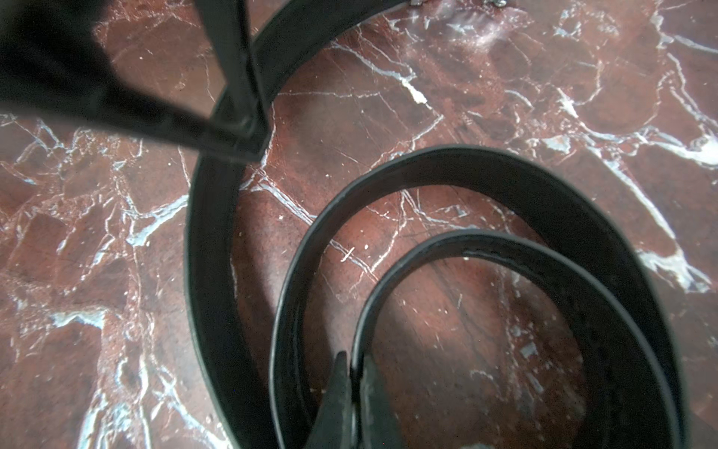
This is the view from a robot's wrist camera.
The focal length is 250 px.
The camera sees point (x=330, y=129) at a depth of 0.151m.
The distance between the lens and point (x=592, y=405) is 0.101m.
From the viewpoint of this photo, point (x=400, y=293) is 0.122m away.
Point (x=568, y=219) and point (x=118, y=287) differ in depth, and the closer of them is point (x=568, y=219).
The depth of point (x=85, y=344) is 0.128m.
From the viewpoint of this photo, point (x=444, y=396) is 0.109m away.
